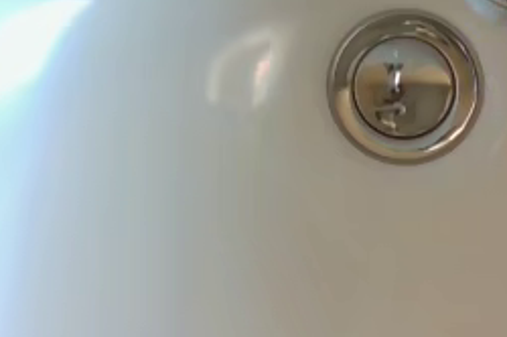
the drain near (404,86) camera distance ... 16.7 inches
the drain near (404,86) - width ... 2.1 inches
